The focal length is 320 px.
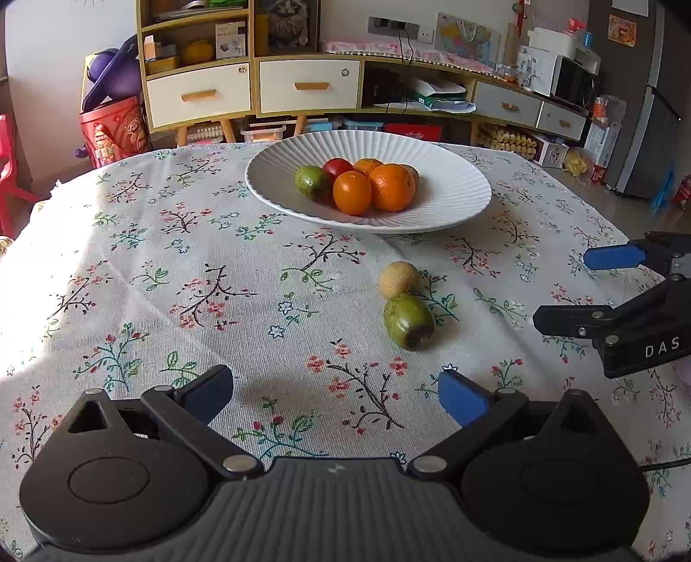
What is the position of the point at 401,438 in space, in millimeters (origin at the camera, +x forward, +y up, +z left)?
(139, -66, -30)

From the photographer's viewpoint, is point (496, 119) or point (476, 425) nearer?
point (476, 425)

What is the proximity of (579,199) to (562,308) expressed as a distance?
38.5 centimetres

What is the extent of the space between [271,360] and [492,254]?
0.636 feet

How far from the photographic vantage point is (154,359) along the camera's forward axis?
15.8 cm

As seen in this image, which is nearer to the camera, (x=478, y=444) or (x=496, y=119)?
(x=478, y=444)

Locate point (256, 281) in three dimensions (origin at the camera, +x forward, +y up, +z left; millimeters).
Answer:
(204, 9, 51)

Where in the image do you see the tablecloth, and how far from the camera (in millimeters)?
(173,268), 207 millimeters

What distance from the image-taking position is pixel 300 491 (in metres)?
0.052

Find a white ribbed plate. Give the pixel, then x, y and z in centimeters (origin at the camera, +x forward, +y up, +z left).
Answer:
[454,203], at (24.2, 7.5, -9.5)

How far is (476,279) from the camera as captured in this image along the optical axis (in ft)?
0.726

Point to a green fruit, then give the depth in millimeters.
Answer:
(408, 321), 165 millimeters

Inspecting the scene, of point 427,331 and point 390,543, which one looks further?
point 427,331

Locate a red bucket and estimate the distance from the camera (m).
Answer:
[115,130], 0.812 m

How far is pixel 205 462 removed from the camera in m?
0.060

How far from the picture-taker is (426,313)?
168 mm

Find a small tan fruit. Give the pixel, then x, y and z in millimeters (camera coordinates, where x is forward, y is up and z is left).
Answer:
(398, 279), at (188, 10, -37)

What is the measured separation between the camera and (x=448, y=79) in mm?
1155

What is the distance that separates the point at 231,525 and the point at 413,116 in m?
1.458

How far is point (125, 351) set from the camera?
157mm

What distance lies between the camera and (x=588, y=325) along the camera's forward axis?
0.416 feet

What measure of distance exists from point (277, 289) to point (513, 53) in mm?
1915
